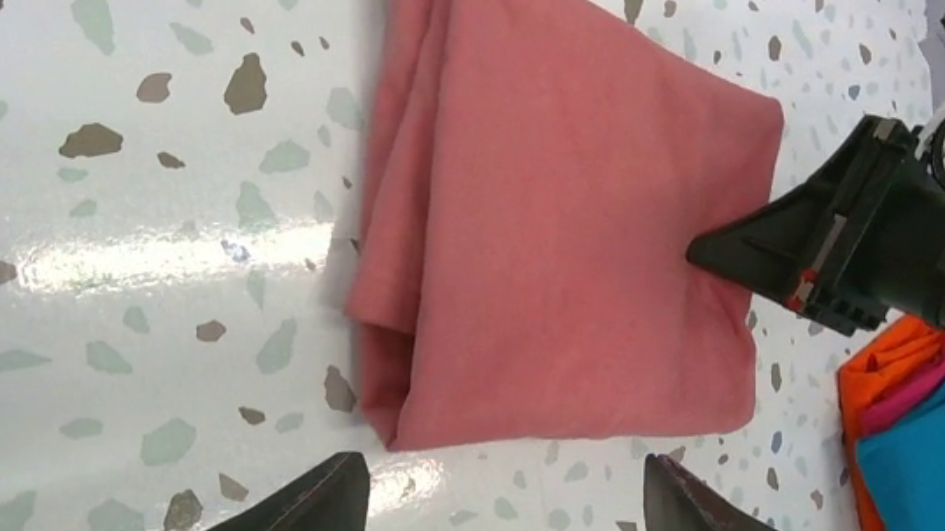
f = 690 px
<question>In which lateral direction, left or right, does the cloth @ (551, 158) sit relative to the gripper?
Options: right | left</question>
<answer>right</answer>
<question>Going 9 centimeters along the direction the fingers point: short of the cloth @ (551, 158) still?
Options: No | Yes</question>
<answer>Yes</answer>
